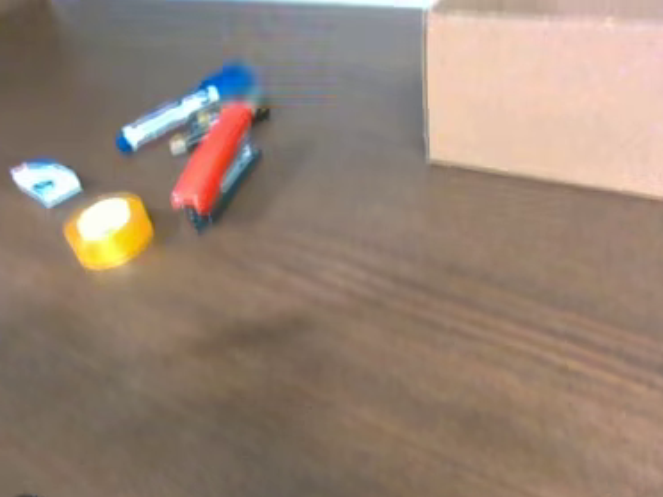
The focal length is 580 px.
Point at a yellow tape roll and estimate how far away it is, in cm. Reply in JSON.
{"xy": [109, 232], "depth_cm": 38.0}
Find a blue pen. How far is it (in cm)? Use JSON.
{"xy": [232, 82], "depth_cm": 52.7}
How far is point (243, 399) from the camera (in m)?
0.291
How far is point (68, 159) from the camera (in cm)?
50.3
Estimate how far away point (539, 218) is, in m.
0.351
